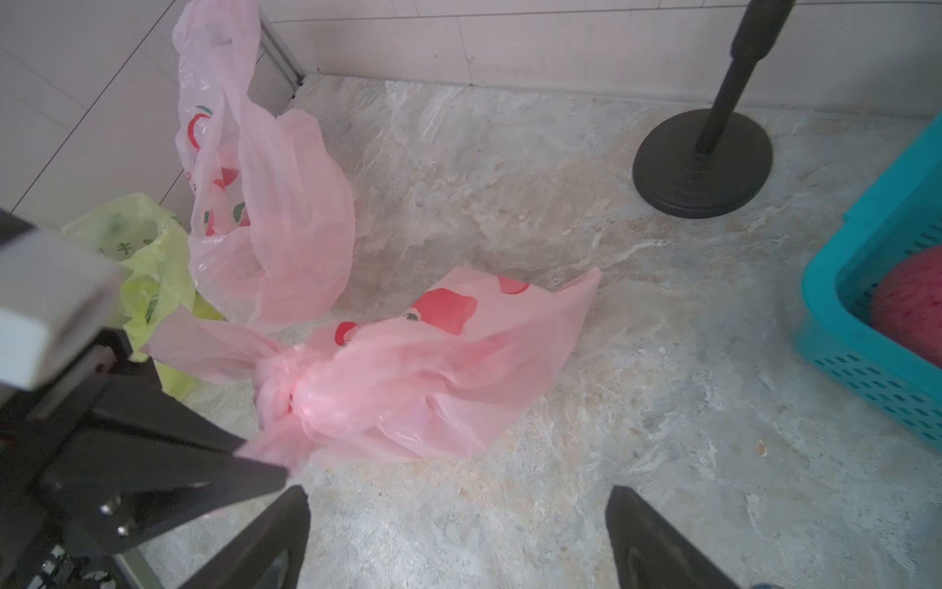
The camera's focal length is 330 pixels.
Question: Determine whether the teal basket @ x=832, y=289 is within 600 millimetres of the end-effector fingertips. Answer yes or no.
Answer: Yes

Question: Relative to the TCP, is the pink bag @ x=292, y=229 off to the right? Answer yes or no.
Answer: No

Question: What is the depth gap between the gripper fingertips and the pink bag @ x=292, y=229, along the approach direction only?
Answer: 284 millimetres

